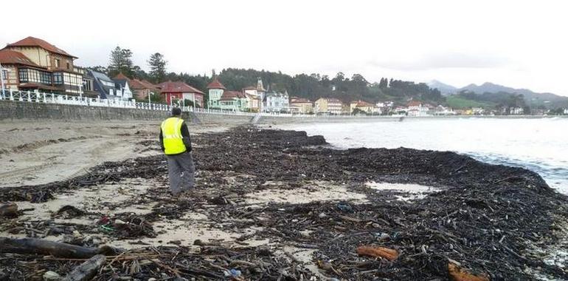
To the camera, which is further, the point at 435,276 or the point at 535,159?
the point at 535,159

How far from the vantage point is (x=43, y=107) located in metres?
25.5

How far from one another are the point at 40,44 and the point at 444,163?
174 ft

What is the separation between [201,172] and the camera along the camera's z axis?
1062cm

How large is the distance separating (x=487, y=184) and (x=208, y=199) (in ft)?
27.4

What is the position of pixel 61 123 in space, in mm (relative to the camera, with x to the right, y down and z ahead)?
(-15875, -1185, 25250)

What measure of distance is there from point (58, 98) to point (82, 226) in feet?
93.4

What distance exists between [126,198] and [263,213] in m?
2.81

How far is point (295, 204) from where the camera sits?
22.7ft

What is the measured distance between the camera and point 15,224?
470 cm

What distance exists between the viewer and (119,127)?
29594 mm

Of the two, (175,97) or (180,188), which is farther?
(175,97)

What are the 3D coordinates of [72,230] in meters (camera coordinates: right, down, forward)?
(-2.77, 1.18, 4.64)

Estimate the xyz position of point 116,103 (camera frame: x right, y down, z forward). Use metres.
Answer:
(-18.37, -4.08, 38.72)

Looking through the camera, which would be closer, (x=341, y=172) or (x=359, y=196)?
(x=359, y=196)

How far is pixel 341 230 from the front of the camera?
5414mm

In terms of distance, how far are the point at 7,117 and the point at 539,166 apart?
97.1 feet

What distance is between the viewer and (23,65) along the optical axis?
43.8 m

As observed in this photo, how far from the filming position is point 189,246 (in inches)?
171

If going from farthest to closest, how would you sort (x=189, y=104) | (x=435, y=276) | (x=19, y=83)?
1. (x=189, y=104)
2. (x=19, y=83)
3. (x=435, y=276)

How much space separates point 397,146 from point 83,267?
2514cm

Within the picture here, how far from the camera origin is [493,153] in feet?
69.2

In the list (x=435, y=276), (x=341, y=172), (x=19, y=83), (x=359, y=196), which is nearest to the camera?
(x=435, y=276)
